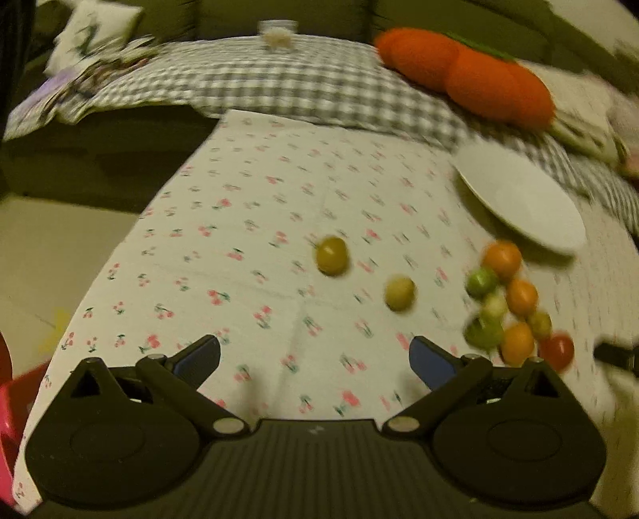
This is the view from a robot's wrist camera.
Pixel 424,120 is at a depth of 0.39 m.
The camera sees pixel 219,373 at a depth of 0.19 m.
The distance from the camera to pixel 514,355 comes out to 0.19 m.
Measured in 3D, the distance from pixel 270,407 to pixel 514,355 is 0.19 m.
The estimated depth of pixel 182,38 from the camera is 0.71 m.
Between pixel 281,81 and pixel 195,44, the one more in the foreground is pixel 281,81.
Along the camera's viewing axis, pixel 270,407 is 0.18 m out.
